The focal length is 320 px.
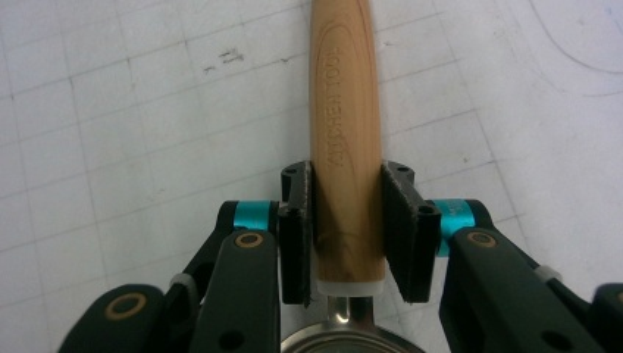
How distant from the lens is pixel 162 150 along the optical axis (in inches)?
4.62

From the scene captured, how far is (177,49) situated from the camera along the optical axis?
0.402ft

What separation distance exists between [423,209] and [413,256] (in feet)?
0.03

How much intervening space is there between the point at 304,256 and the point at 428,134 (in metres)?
0.07

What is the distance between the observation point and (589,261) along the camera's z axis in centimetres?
10.3

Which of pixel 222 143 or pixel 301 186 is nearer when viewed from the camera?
pixel 301 186

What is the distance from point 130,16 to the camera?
12.6 centimetres

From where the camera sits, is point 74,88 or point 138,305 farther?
point 74,88

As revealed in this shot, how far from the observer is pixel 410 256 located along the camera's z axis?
0.07 meters

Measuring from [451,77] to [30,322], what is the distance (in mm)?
173

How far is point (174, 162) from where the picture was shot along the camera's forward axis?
0.12 metres

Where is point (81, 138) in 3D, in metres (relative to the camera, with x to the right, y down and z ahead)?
(-0.087, -0.014, 0.120)

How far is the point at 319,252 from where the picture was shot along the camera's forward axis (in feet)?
0.28

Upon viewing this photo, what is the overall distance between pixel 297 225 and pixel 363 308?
39 millimetres

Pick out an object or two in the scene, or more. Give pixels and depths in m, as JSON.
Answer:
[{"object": "wooden handle", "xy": [346, 111], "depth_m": 0.086}]

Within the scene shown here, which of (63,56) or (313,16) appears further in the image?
(63,56)

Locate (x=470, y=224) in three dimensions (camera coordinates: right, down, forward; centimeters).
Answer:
(3.5, 1.1, 7.1)

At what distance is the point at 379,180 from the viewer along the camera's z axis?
0.281ft
